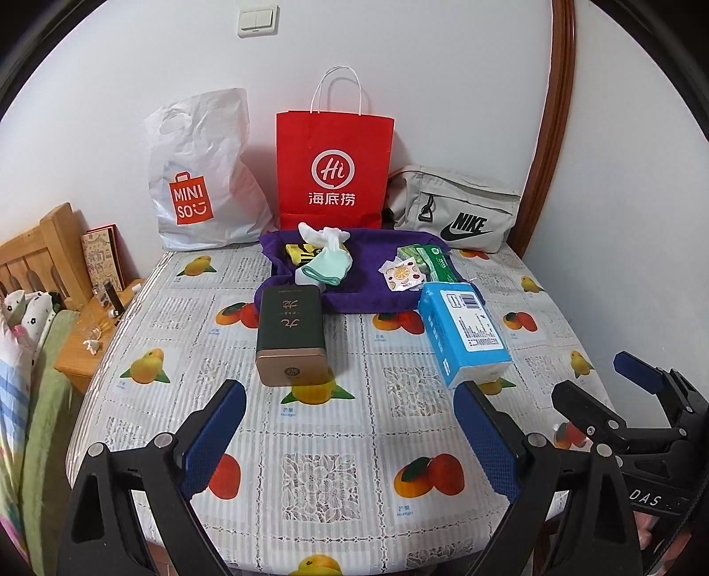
Determine whether the white Miniso bag at (199, 177) or the red paper bag at (335, 168) is closer to the camera. Reply in plain English.
Answer: the white Miniso bag
The green wipes pack at (437, 263) — depth in cm? Roughly is fine. Reply in plain English.
Answer: Maybe 48 cm.
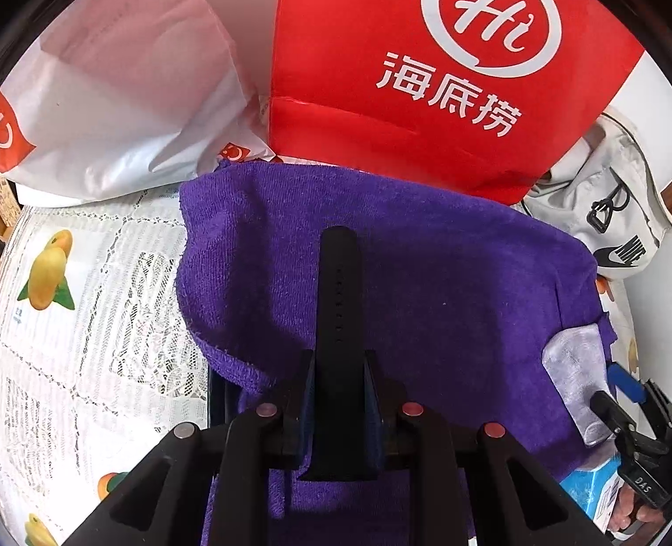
Determine whether the red paper bag at (430, 85) or the purple towel at (430, 270) is closer to the camera. Reply in plain English.
Answer: the red paper bag
The black strap at (340, 292) — depth in cm? Roughly is fine. Reply in plain English.
Answer: Maybe 13 cm.
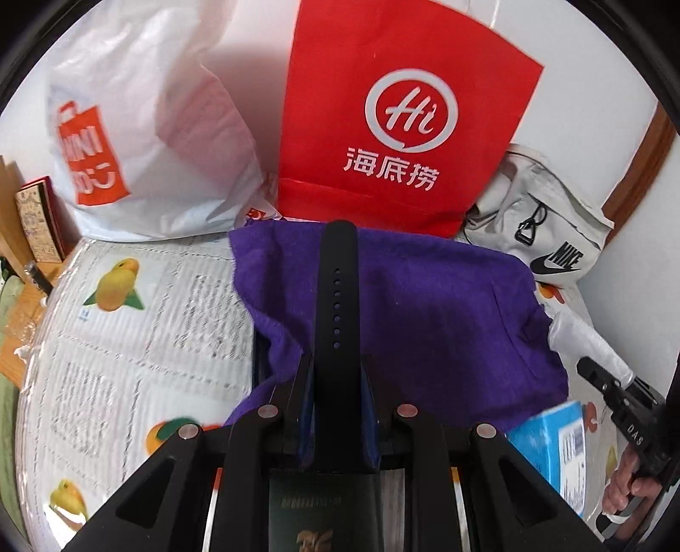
Determine whether the purple towel at (429, 323) or the black watch strap at (336, 288) is closer to the camera. Reply in plain English.
Answer: the black watch strap
The red paper bag at (400, 127) — depth in cm? Roughly is fine. Reply in plain English.
Answer: Maybe 20 cm.
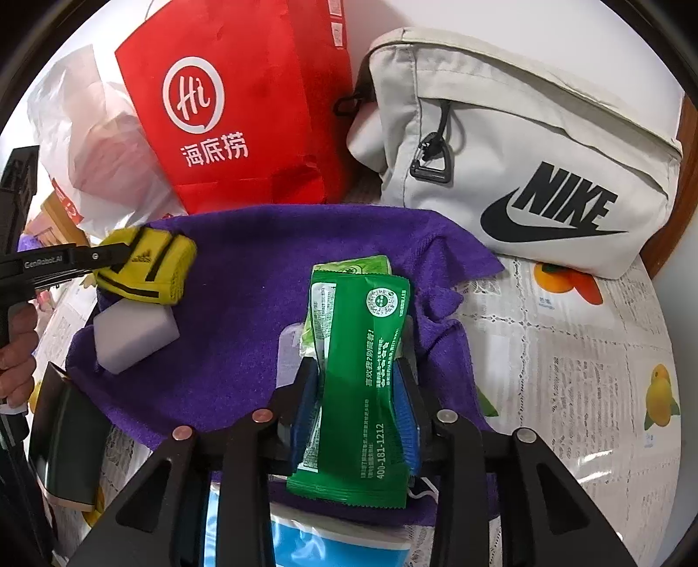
Determine whether the dark green wet-wipe packet at (362, 370) or the light green packet at (357, 264) is closer to the camera. Reply in plain English.
Answer: the dark green wet-wipe packet
The grey Nike bag at (523, 174) — depth in cm? Roughly is fine. Reply in plain English.
Answer: Maybe 15 cm.
